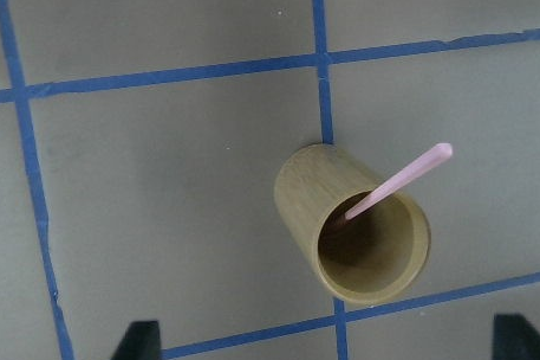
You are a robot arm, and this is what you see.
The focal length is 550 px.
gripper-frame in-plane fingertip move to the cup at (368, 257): right 52 millimeters, down 66 millimeters
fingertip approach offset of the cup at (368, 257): 248 millimeters
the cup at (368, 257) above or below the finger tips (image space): above
